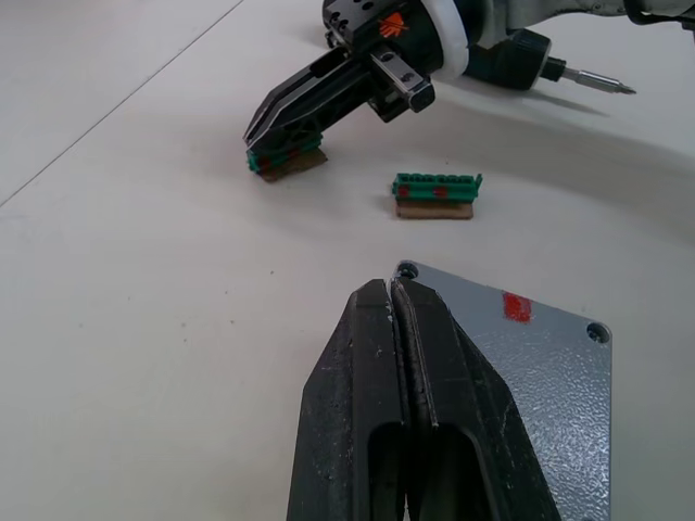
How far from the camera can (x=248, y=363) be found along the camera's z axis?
0.187m

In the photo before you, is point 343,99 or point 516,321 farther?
point 343,99

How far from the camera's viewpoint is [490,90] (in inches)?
12.73

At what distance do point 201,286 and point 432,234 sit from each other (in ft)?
0.409

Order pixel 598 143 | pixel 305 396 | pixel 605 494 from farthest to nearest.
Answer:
pixel 598 143
pixel 605 494
pixel 305 396

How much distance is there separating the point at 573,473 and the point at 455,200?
0.156m

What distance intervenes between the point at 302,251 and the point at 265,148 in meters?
0.063

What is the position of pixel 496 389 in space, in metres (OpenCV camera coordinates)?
(0.022, 0.020, 0.064)

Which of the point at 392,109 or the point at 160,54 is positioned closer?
the point at 392,109

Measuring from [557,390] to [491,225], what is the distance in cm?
12.9

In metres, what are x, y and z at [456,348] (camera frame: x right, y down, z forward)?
(0.017, 0.014, 0.068)

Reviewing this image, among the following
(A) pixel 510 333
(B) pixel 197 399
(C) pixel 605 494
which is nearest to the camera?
(C) pixel 605 494

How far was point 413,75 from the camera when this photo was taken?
0.197 metres

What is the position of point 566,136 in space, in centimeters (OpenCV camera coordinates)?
(15.2, -8.6, 29.8)

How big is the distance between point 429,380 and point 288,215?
0.186m

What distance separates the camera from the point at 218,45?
1.120ft

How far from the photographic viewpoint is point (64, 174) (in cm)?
24.8

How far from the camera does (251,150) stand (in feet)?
0.780

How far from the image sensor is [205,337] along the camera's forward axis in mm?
193

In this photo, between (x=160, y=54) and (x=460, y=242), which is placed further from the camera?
(x=160, y=54)

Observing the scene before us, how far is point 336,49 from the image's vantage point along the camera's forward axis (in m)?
0.227

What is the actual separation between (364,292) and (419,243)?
0.507ft

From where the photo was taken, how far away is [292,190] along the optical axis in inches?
9.78
